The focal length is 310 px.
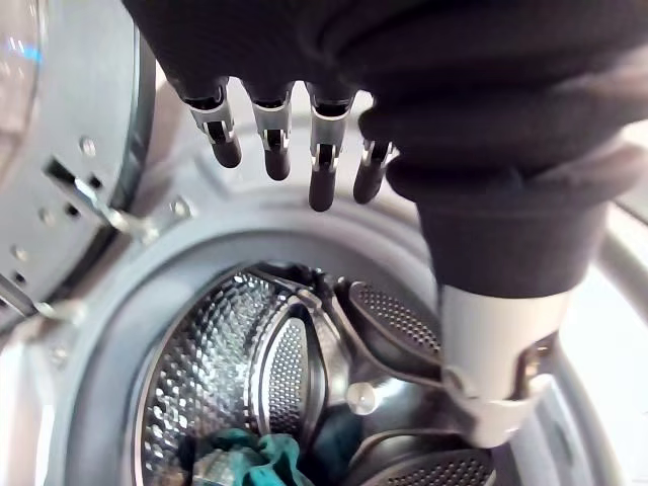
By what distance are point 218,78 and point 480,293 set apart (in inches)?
2.99

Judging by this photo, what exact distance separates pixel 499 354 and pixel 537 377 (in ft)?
0.045

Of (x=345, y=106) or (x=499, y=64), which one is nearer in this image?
(x=499, y=64)

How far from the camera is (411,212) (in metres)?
0.177

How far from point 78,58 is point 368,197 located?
0.624ft

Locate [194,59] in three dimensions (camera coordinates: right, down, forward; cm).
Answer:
(-3.0, -4.3, 6.6)

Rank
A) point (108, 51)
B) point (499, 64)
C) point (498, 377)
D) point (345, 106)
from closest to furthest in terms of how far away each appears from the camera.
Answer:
point (499, 64) < point (498, 377) < point (345, 106) < point (108, 51)

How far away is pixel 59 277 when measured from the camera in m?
0.210

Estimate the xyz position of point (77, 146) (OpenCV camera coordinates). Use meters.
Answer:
(-0.155, -0.066, 0.186)

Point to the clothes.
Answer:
(238, 465)

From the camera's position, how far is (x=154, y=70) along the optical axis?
0.649ft

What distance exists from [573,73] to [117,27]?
23.7cm

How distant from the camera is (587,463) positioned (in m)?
0.112

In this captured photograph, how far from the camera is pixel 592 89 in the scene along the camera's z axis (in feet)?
0.127

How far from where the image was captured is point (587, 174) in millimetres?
44

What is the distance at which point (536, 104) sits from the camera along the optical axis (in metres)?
0.042

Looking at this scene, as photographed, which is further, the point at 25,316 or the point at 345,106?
the point at 25,316

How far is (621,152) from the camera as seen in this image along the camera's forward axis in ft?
0.138

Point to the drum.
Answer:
(204, 376)
